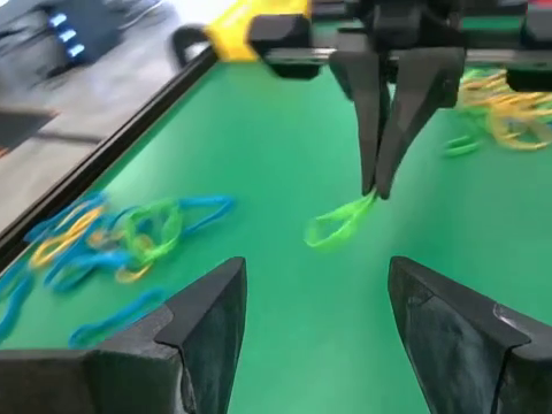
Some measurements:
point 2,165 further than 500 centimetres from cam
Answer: No
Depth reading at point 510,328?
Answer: Looks like 6.3 centimetres.
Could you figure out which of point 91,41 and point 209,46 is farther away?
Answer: Point 91,41, it's more distant.
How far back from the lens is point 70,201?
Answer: 41.0 centimetres from the camera.
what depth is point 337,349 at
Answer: About 23.8 centimetres.
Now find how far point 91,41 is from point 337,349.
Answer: Approximately 364.5 centimetres.
